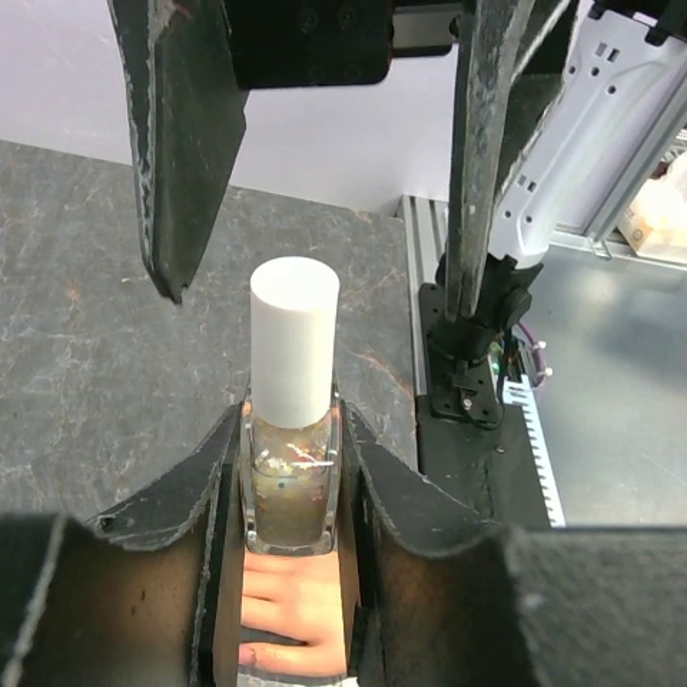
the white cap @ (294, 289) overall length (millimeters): 32
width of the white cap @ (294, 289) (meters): 0.015
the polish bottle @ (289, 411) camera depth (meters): 0.107
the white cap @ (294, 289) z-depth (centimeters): 9.5
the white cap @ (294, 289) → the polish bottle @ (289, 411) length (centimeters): 2.5
